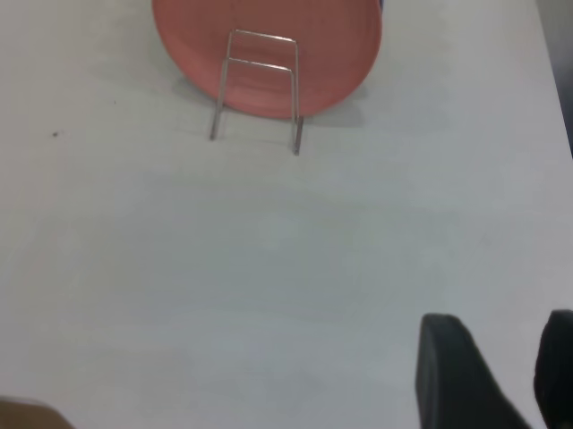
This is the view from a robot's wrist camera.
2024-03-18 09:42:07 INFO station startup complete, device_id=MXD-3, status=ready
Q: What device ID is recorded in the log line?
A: MXD-3
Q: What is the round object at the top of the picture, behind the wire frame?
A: A pink plate
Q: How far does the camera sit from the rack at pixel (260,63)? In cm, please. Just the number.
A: 53
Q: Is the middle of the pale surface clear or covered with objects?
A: The middle of the surface is clear.
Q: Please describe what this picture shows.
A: The picture shows a pale, lightly marked surface with a round pink plate and a thin metal wire frame at the top, and dark gripper fingers at the lower right.
